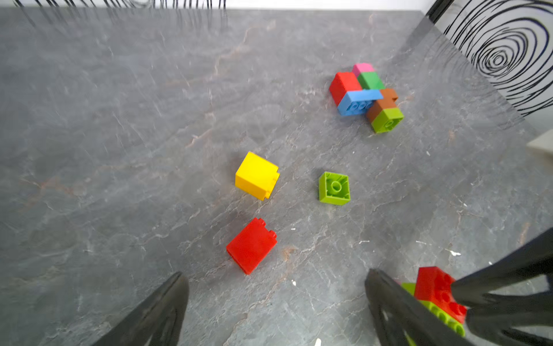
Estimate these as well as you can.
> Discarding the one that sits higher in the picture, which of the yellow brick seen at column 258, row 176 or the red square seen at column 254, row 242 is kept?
the red square
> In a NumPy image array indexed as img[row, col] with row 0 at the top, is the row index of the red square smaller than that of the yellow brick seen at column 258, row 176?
no
